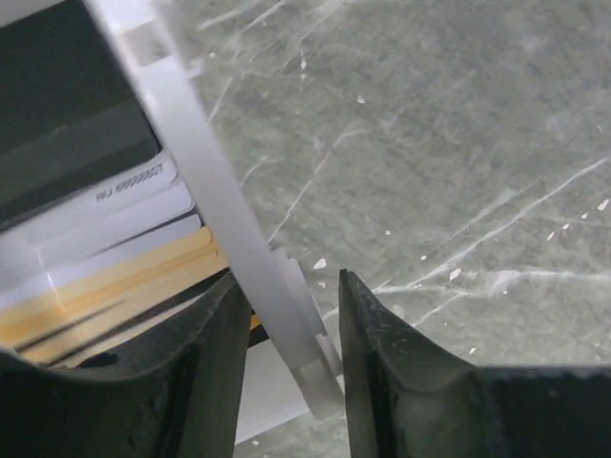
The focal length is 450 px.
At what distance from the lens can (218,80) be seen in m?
0.167

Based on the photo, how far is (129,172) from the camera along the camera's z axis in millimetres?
145

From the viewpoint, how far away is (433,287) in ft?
0.712

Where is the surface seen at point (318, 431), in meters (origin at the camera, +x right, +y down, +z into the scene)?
(0.007, 0.105, 0.235)

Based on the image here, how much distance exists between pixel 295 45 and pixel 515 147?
0.351 feet

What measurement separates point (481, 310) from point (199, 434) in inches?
7.07

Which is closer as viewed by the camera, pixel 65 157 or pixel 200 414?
pixel 200 414

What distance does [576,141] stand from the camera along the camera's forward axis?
8.03 inches

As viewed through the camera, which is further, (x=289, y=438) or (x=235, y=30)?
(x=289, y=438)

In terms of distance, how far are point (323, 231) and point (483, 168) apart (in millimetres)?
77

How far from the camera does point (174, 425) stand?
0.070 metres

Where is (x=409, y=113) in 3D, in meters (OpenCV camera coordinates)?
(0.043, -0.047, 0.185)

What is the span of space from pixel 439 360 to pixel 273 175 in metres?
0.121

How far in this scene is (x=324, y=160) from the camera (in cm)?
18.5

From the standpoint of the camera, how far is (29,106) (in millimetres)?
145

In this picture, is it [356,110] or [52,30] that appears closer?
[52,30]

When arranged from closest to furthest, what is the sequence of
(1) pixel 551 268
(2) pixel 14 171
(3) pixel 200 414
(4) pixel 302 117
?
(3) pixel 200 414 < (2) pixel 14 171 < (4) pixel 302 117 < (1) pixel 551 268

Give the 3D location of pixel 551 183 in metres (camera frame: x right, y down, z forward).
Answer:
(0.116, -0.022, 0.209)

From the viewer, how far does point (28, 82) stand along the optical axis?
146mm

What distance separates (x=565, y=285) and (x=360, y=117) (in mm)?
145

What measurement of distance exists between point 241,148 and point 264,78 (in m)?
0.028

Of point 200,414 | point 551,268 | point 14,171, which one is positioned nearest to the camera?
point 200,414

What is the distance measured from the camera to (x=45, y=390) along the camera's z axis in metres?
0.041
